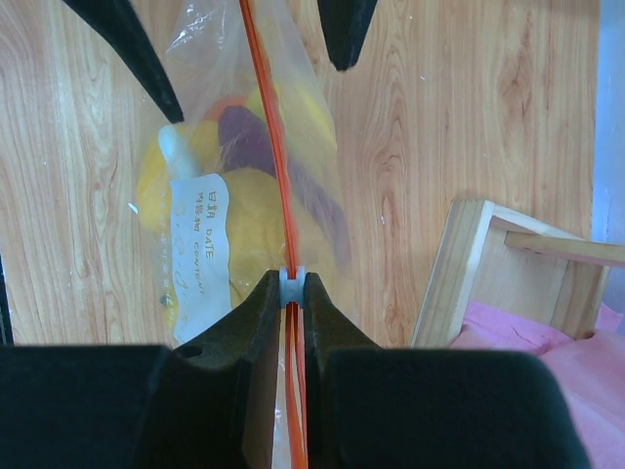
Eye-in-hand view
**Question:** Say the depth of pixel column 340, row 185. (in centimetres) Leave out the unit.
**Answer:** 39.5

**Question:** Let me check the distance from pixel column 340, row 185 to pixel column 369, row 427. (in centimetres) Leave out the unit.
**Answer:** 37.2

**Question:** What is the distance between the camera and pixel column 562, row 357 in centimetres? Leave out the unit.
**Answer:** 44.7

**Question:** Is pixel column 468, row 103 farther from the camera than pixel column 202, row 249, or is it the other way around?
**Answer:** pixel column 468, row 103

